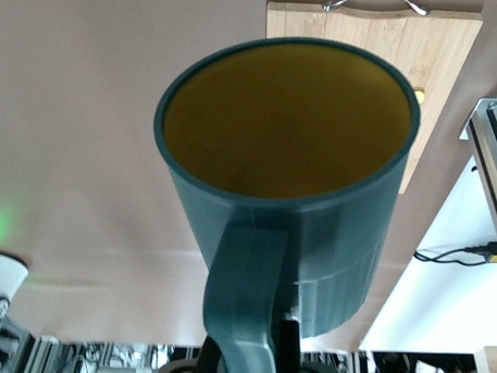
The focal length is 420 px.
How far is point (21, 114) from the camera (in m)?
0.619
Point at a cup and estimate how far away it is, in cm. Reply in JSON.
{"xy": [285, 135], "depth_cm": 19.7}
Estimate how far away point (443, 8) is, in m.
0.465
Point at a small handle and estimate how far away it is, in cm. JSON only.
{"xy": [332, 4], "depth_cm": 45.6}
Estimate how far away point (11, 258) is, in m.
1.009
